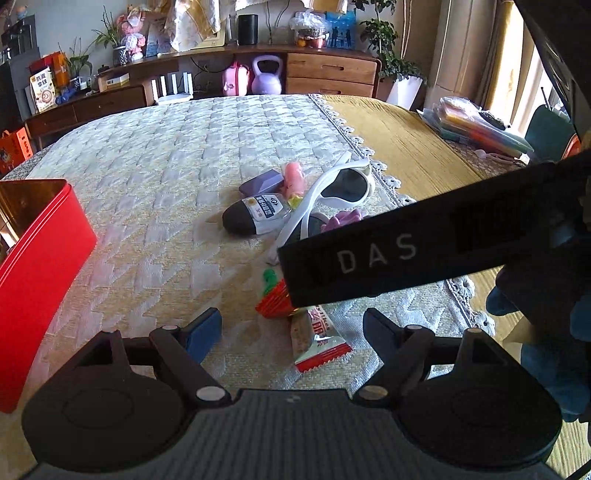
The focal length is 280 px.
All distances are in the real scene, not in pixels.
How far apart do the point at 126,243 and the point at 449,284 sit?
0.259 metres

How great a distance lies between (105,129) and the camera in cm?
36.0

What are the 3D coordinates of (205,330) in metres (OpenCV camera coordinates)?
(-0.039, 0.038, 0.116)

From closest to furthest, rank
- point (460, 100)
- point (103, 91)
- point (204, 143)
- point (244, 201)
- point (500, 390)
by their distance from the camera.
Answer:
point (500, 390) → point (244, 201) → point (204, 143) → point (460, 100) → point (103, 91)

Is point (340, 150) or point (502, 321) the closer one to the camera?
point (502, 321)

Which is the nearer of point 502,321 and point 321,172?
point 502,321

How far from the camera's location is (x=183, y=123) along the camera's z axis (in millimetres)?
373

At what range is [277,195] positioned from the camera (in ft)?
0.735

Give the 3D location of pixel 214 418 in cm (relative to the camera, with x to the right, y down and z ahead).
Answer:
(-1.7, 3.8, 5.1)

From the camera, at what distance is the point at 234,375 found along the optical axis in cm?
13.7

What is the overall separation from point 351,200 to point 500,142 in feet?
1.306

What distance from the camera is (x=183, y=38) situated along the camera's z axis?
1230 mm

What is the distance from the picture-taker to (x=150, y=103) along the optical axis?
1365mm

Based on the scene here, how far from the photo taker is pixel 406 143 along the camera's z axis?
1.180 feet

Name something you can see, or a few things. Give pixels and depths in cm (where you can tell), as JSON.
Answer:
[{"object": "red-and-white snack packet", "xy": [318, 336], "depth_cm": 14.1}, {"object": "red box", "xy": [33, 266]}]

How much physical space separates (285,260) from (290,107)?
42.4 cm

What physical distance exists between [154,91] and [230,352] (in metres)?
1.775

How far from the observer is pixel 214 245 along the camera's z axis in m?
0.202
